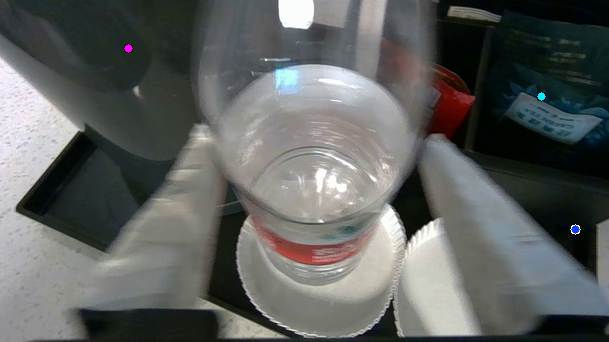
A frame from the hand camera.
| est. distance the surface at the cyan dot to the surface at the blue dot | 92 mm |
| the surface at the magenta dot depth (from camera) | 108 mm |
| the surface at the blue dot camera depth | 201 mm |
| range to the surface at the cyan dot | 166 mm |
